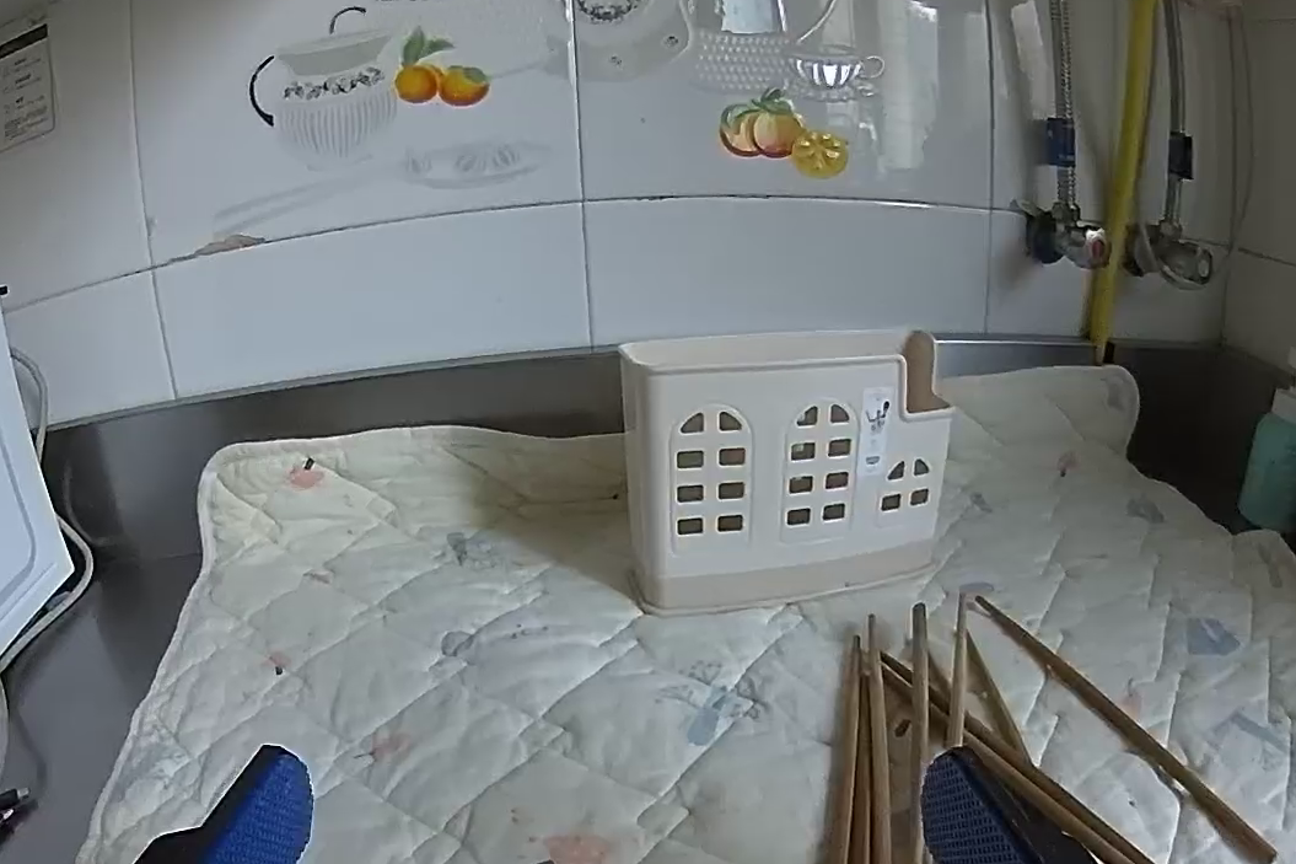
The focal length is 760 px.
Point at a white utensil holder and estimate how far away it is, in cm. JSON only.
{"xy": [783, 459], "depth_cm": 39.5}
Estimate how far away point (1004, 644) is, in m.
0.378
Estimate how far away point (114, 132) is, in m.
0.412
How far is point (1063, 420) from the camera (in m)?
0.572
